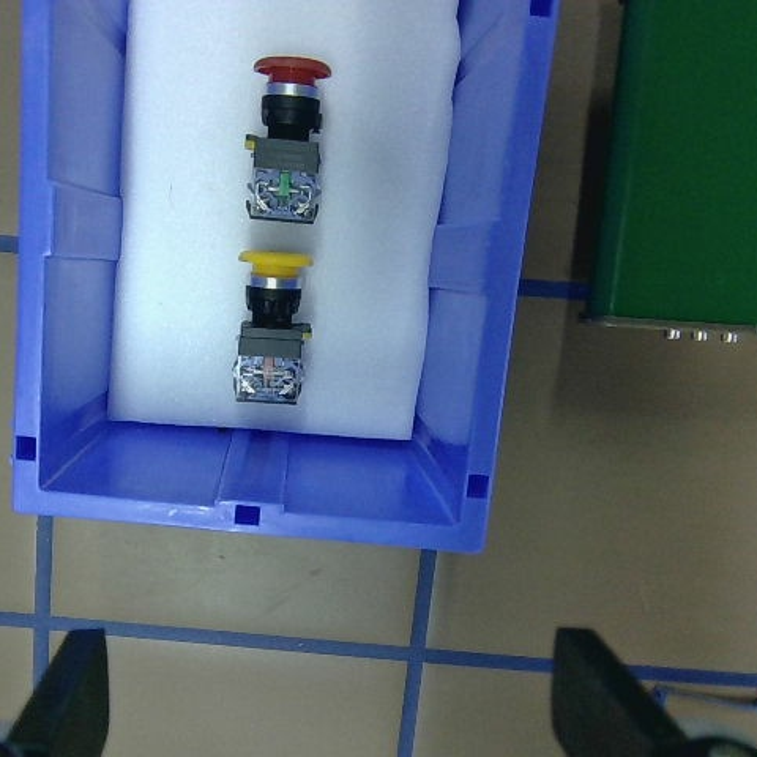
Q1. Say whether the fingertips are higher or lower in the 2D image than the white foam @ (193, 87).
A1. In the 2D image, the fingertips appear lower than the white foam @ (193, 87).

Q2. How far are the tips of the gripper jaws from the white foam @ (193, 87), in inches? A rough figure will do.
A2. 12 inches, roughly.

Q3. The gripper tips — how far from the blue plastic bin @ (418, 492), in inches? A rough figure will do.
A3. 8 inches, roughly.

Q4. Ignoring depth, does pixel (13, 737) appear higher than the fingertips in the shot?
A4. No.

